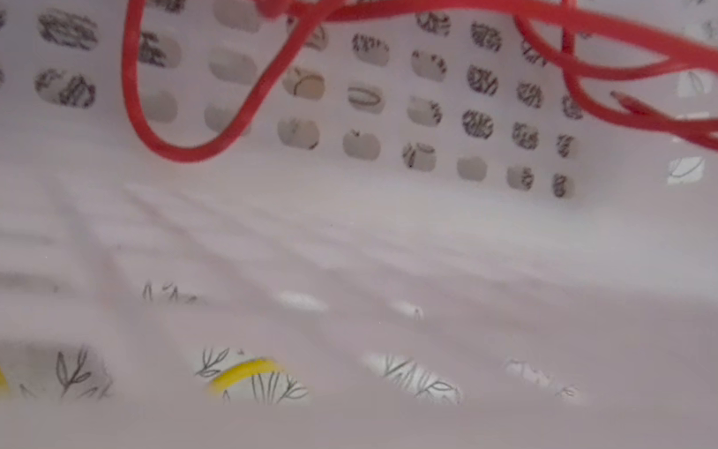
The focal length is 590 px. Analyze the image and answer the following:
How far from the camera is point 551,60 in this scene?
16.7 cm

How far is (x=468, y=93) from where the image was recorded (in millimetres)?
155

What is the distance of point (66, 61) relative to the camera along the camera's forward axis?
0.335 ft

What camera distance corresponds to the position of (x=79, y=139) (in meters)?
0.10

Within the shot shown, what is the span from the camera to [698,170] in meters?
0.17

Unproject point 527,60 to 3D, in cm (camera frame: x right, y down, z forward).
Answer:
(3.9, -3.6, 16.6)

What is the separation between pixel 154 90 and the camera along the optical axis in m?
0.11

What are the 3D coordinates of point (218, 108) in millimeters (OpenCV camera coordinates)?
(-29, -21, 118)

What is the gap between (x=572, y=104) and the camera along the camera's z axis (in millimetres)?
174

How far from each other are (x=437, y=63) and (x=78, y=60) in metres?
0.08

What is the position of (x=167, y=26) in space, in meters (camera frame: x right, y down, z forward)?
(-0.037, -0.034, 0.113)

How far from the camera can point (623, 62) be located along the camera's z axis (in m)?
0.18

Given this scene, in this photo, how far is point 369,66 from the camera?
13.9 centimetres
